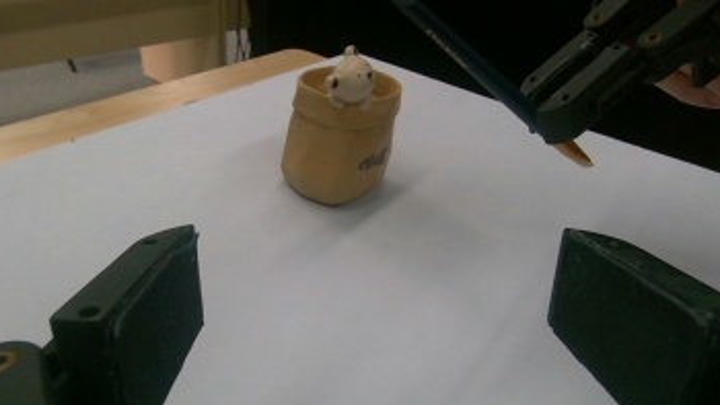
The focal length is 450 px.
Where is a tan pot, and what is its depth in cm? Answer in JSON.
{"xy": [338, 138], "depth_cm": 29.0}
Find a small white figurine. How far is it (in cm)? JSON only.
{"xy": [348, 81], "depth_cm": 26.2}
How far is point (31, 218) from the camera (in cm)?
27.6
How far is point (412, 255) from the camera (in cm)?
28.9
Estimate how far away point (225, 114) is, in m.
0.420
